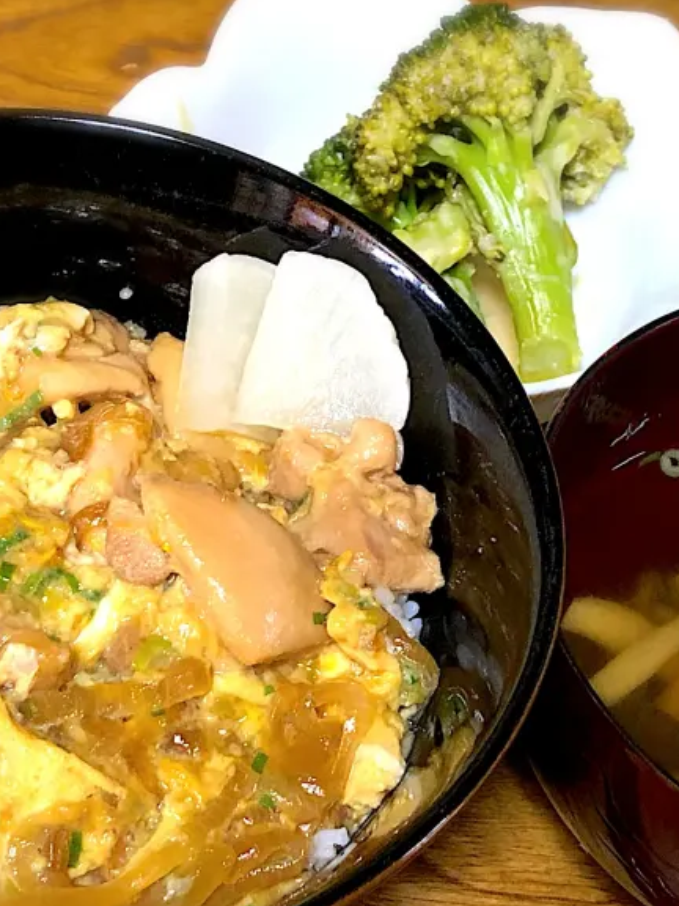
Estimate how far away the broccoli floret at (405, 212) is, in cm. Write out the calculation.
Opposite edges: (322, 144), (474, 253)
Physical size ≈ 4.0 cm
Size in the image = √((474 - 322)² + (253 - 144)²) = 187 px
Focal length ≈ 1230 px
Depth = focal length × physical size / size in the image = 1230 × 4.0 / 187 = 26.3 cm
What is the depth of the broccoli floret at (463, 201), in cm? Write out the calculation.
Opposite edges: (330, 137), (577, 370)
Physical size ≈ 7.2 cm
Size in the image = √((577 - 330)² + (370 - 137)²) = 340 px
Depth = focal length × physical size / size in the image = 1230 × 7.2 / 340 = 26.0 cm
